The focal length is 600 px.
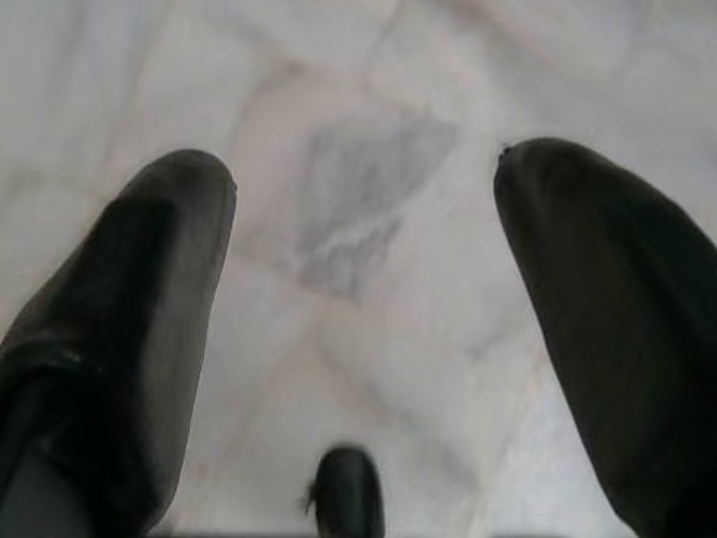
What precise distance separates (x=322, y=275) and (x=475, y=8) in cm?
38.7

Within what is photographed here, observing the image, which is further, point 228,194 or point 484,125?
point 484,125

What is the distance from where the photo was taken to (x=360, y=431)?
2.151 ft

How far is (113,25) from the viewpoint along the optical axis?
29.13 inches

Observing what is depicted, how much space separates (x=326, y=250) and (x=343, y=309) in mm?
70

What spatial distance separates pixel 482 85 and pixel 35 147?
0.567 m

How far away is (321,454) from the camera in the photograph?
2.138ft

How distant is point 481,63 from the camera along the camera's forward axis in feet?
2.366

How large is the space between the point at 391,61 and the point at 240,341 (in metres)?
0.383

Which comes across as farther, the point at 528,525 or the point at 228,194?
the point at 528,525

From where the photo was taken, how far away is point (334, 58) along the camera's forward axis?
0.719 meters

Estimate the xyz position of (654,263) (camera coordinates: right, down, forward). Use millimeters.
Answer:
(32, -1, 67)

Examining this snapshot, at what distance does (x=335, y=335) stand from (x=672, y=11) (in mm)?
591

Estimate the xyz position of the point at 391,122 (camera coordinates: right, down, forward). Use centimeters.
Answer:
(3.9, -17.5, 70.5)

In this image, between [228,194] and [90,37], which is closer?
[228,194]

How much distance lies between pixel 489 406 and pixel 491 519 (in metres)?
0.114

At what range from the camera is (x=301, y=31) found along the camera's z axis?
28.66 inches

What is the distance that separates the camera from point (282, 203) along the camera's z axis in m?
0.689

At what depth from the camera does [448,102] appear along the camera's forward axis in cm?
71.1

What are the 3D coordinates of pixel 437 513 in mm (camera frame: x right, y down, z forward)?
(81, 256, 644)

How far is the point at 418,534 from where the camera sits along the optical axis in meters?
0.642
